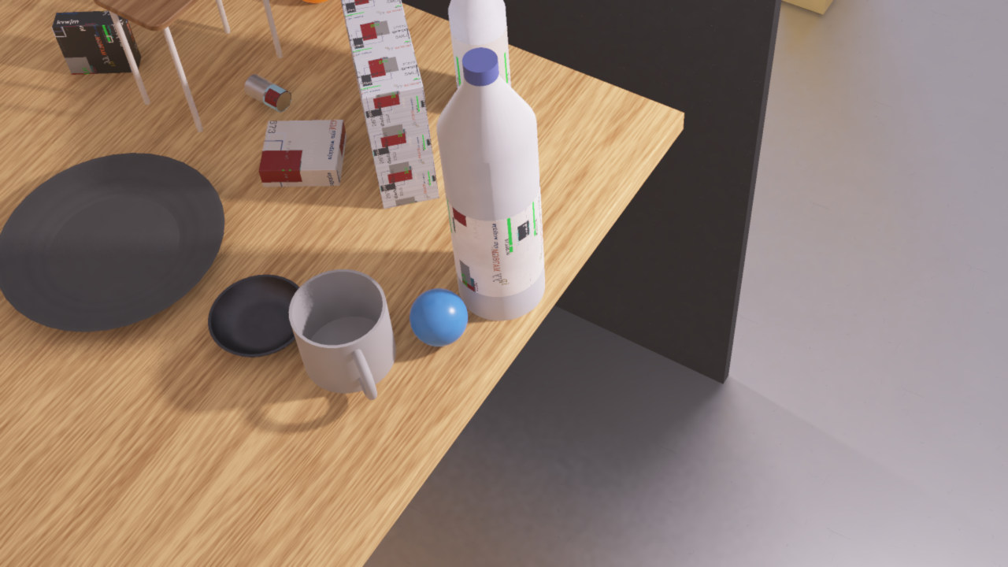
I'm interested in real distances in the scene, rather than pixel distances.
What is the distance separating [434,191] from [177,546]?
457 mm

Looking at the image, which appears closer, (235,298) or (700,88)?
(235,298)

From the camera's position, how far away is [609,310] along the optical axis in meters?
2.282

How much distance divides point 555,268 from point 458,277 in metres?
0.109

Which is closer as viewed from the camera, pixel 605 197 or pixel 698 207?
pixel 605 197

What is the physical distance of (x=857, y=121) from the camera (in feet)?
8.523

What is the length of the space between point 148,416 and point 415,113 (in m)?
0.394

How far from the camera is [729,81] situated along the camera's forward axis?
1.721m

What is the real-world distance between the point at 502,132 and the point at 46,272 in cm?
55.4

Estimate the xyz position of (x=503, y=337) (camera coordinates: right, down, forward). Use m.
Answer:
(0.000, 0.053, 1.308)

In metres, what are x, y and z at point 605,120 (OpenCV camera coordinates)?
(0.114, -0.182, 1.479)

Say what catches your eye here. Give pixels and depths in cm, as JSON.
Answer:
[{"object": "plate", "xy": [110, 242], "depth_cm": 140.7}]

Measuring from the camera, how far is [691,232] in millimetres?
1997

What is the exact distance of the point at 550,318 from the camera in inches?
92.67

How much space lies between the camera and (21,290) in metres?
1.360

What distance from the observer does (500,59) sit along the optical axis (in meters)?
1.426

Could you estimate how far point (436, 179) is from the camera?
1.399 meters

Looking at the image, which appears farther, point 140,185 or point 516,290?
point 140,185
